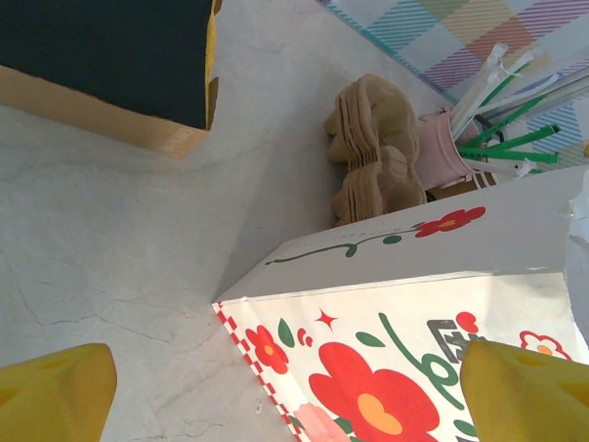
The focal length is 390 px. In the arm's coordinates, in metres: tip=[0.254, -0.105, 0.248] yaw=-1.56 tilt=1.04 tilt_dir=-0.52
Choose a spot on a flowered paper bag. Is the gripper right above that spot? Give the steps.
Flowered paper bag: at (406, 374)
Going straight down, the gripper lands at: (63, 369)
Offset right in the image: about 0.136 m
Offset up in the image: about -0.004 m
Image right, in the arm's axes = (cos(yaw), sin(yaw)) = (cos(-1.56), sin(-1.56)) = (0.011, -1.000)
Image up, in the arm's axes = (-sin(yaw), cos(yaw)) = (1.000, 0.011)
Move = offset right * image right + offset up * image up = 0.136 * (0.011, -1.000) + (-0.004) * (1.000, 0.011) = (-0.003, -0.136) m
Target = tip + move = (0.254, -0.105) + (-0.003, -0.136) = (0.251, -0.241) m
Distance to move = sqrt((-0.003)^2 + (-0.136)^2) = 0.136 m
Lined up (within 0.02 m)? 0.136 >= 0.02, so no
